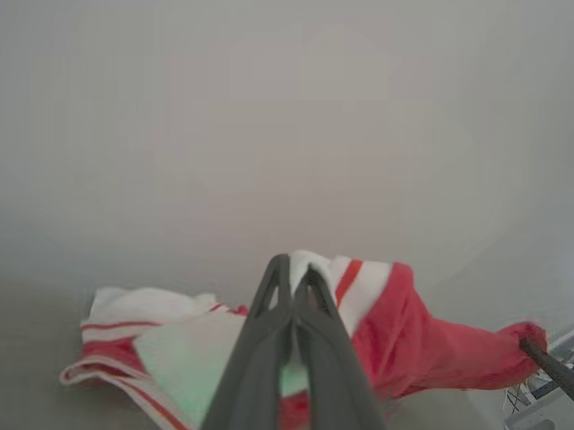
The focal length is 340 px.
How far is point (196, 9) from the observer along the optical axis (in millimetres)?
309

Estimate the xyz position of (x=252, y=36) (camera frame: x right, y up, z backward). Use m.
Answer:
(-0.032, 0.169, -0.330)

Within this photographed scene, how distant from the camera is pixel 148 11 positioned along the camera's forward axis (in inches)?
11.93

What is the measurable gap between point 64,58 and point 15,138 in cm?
9.6

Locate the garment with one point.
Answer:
(409, 343)

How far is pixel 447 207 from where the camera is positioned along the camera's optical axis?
53.4 centimetres

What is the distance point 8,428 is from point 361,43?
0.399m

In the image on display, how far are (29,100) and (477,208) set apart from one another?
2.004 feet

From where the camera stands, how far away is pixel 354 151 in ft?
1.409

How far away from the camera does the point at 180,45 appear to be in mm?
324

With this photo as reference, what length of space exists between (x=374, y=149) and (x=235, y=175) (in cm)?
17.7

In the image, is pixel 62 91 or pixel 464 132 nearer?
pixel 62 91

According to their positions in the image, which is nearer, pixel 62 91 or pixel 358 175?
pixel 62 91

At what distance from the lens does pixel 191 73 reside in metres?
0.339

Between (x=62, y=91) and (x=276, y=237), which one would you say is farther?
(x=276, y=237)

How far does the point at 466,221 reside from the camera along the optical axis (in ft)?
1.860

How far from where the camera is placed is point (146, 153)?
0.373 m

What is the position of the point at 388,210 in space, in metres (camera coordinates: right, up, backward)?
(0.152, 0.008, -0.506)
